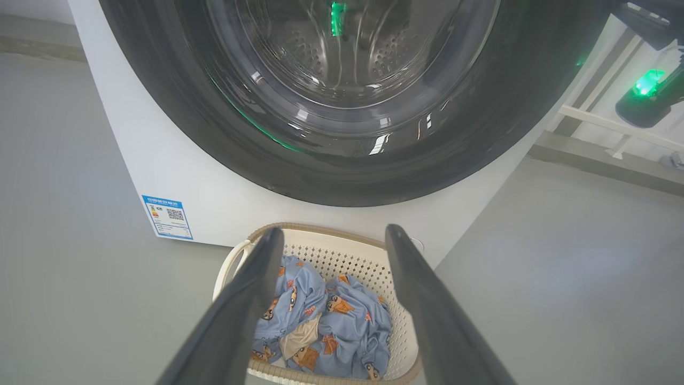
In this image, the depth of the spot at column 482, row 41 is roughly 0.283 meters.
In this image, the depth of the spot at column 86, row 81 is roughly 0.891 meters.
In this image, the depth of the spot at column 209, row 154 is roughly 0.341 meters.
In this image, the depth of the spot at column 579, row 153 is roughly 1.180 meters.
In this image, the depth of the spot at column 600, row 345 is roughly 0.549 meters.
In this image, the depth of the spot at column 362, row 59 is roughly 0.335 meters.
